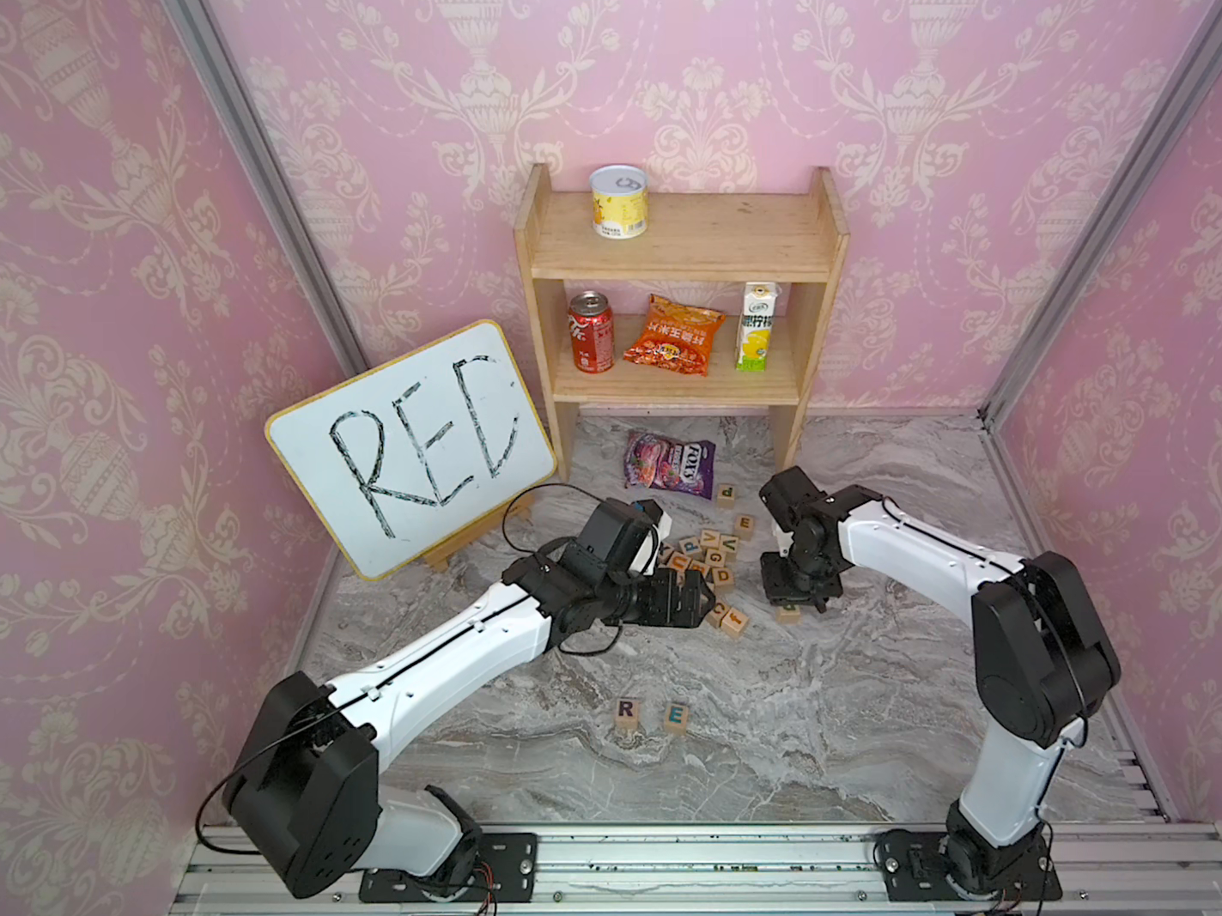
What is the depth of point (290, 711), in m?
0.432
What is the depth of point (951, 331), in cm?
111.5
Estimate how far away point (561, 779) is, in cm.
82.2
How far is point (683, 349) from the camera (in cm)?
97.7
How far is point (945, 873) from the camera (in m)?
0.742
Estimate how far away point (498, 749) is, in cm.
84.3
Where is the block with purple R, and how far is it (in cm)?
(628, 713), 84.4 cm
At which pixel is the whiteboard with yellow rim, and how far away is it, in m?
(404, 454), 0.915 m
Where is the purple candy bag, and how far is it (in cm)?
(652, 461), 110.5 cm
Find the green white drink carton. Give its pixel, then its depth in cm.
(758, 311), 91.0 cm
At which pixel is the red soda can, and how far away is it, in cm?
(591, 318), 91.0 cm
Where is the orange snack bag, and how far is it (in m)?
(681, 337), 0.982 m
